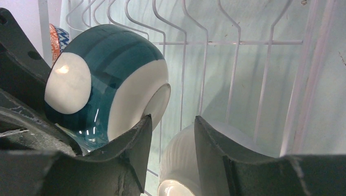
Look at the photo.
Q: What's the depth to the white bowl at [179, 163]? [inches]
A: Looks like 5.8 inches.
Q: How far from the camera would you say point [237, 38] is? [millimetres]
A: That's 185 millimetres.
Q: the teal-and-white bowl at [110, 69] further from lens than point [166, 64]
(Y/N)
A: N
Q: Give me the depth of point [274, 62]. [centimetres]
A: Depth: 16.6 centimetres.
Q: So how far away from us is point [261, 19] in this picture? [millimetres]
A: 168 millimetres.
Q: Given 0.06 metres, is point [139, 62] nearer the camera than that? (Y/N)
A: N
